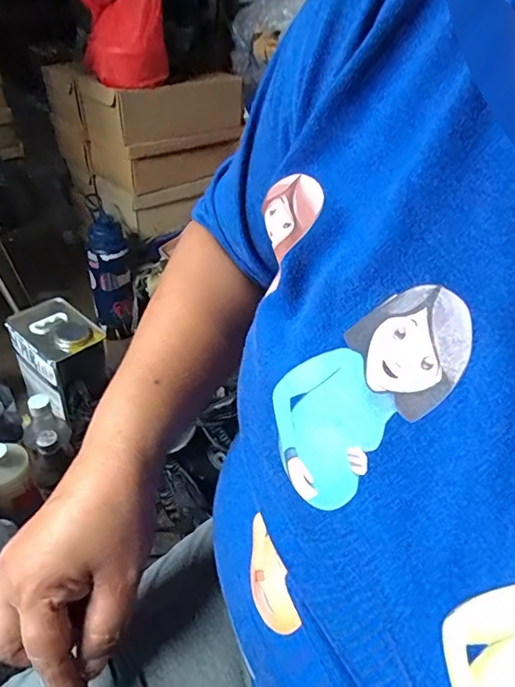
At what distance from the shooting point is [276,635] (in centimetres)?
21.1

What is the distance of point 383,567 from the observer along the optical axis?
0.529ft

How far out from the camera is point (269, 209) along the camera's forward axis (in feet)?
0.746

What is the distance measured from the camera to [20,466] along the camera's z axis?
0.725 metres

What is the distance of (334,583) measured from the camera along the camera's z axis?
177 millimetres

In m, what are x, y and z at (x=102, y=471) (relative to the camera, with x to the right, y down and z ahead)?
(-0.086, 0.071, 0.269)

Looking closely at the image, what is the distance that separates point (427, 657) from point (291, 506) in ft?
0.216

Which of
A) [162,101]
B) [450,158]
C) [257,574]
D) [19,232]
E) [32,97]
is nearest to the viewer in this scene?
[450,158]

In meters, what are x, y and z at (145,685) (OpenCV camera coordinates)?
(-0.065, 0.198, 0.282)

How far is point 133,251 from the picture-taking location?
1089mm

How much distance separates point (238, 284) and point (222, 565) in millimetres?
179

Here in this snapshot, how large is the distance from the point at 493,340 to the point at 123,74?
980 millimetres

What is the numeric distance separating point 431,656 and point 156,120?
1.076 metres

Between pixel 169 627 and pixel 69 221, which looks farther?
pixel 69 221

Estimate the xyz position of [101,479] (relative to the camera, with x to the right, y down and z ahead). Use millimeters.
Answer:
(-85, 74, 266)

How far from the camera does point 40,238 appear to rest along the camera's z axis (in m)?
1.462

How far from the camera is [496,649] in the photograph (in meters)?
0.131

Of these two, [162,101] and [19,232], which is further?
[19,232]

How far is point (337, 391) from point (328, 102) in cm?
12.2

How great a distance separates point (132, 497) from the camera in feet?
0.879

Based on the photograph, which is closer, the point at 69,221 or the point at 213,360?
the point at 213,360

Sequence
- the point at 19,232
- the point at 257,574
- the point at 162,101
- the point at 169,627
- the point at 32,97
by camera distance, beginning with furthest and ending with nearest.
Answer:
the point at 32,97 > the point at 19,232 > the point at 162,101 > the point at 169,627 > the point at 257,574

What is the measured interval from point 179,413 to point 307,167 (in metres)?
0.166
